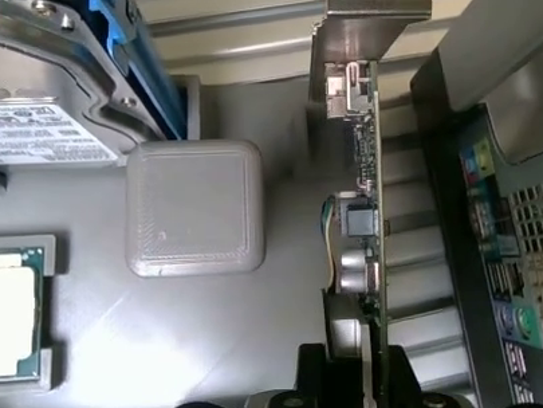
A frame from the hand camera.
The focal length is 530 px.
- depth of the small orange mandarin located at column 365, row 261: Not in the image
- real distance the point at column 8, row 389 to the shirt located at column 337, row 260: Not in the image
